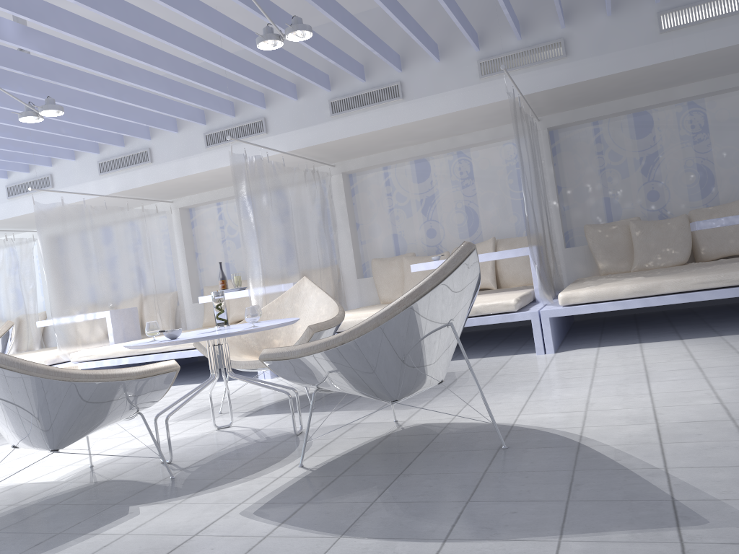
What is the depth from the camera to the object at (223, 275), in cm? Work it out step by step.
Edge pixels: (220, 261), (224, 290)
Actual span parallel to the image plane ≈ 29.2 cm
Apparent span = √((224 − 220)² + (290 − 261)²) = 29 px
Focal length ≈ 640 px
Distance from the camera = focal length × actual span ÷ apparent span = 640 × 29.2 ÷ 29 = 644.4 cm
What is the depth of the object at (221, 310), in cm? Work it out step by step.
Edge pixels: (217, 290), (222, 326)
Actual span parallel to the image plane ≈ 17.5 cm
Apparent span = √((222 − 217)² + (326 − 290)²) = 36 px
Distance from the camera = focal length × actual span ÷ apparent span = 640 × 17.5 ÷ 36 = 311.1 cm
